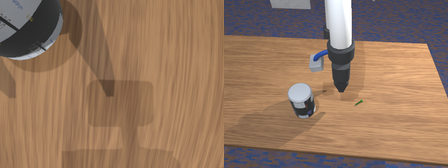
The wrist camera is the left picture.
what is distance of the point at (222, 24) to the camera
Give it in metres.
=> About 0.181 m.
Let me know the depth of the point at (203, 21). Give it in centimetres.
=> About 17.7 cm.
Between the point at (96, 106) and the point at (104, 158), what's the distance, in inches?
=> About 2.1 in.
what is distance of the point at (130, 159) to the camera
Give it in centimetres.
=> About 16.7 cm.
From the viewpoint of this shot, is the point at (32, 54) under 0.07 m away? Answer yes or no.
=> No.
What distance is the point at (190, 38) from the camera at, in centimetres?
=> About 17.4 cm.
